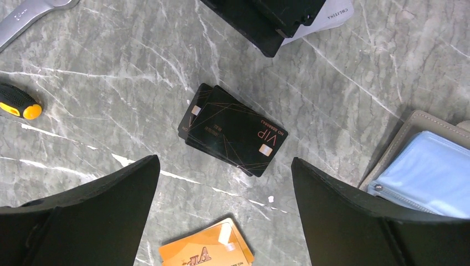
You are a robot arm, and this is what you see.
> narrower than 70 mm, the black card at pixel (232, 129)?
Yes.
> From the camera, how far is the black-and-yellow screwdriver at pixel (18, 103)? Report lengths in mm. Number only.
238
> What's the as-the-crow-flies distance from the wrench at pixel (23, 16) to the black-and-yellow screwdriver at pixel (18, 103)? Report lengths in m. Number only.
0.089
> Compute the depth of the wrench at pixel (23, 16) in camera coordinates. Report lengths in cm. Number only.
24.2
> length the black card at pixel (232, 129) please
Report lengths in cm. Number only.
8.5
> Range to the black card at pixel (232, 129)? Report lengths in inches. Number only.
9.3
